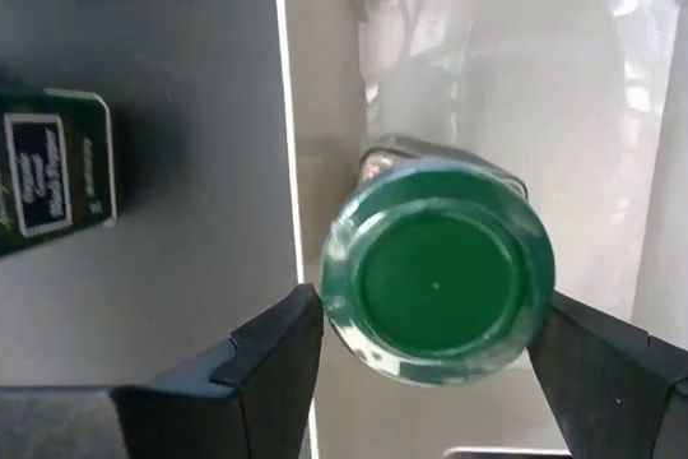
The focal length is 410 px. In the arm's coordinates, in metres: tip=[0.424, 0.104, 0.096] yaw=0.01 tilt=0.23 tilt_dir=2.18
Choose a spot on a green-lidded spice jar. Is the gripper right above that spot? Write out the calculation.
Green-lidded spice jar: pixel (437, 281)
Spot straight below the gripper: (421, 305)
Gap right in the picture ≈ 0.004 m
Gap up in the picture ≈ 0.013 m
Picture right, in the arm's axes = (cos(yaw), sin(yaw)) = (cos(0.01), sin(0.01)) = (1.000, 0.010)
Picture up, in the arm's axes = (-sin(yaw), cos(yaw)) = (-0.010, 1.000)
Move = gap right × picture right + gap up × picture up = 0.004 × (1.000, 0.010) + 0.013 × (-0.010, 1.000) = (0.004, 0.013) m
Target = tip + move = (0.424, 0.104) + (0.004, 0.013) = (0.428, 0.117) m
Distance to move = √(0.004² + 0.013²) = 0.014 m
Lined up (within 0.02 m)? 0.014 < 0.02, so yes
